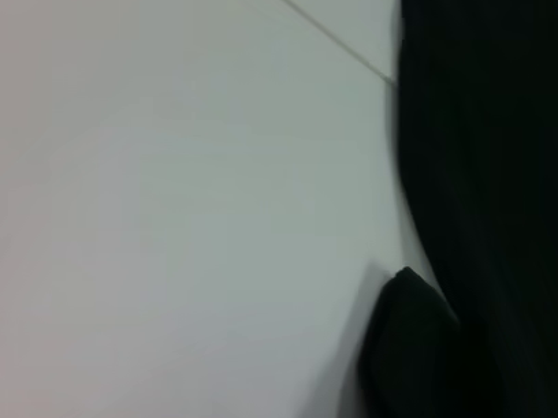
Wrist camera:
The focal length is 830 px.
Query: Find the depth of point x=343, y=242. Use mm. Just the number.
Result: 284
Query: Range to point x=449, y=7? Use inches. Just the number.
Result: 17.9
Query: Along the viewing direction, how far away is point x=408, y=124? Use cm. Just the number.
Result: 35.4
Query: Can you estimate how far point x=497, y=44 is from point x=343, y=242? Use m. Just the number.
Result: 0.239
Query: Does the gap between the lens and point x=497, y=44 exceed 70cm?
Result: No
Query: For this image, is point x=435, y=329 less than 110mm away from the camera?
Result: No
